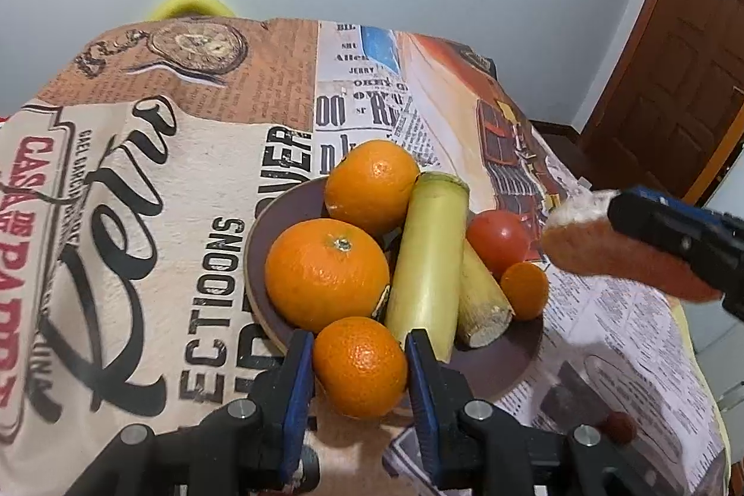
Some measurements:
the depth move for the dark plate located at column 495, row 367 to reach the small orange located at column 359, row 364, relative to the camera, is closer
In image terms, the vertical direction the small orange located at column 359, row 364 must move to reach the red tomato located at column 498, row 236 is up.
the depth move for the long pale-green fruit located at column 425, row 286 to reach the small orange located at column 359, row 364, relative to the camera, is closer
For the dark plate located at column 495, row 367 to be centred across the width of the image, it must move to the left.
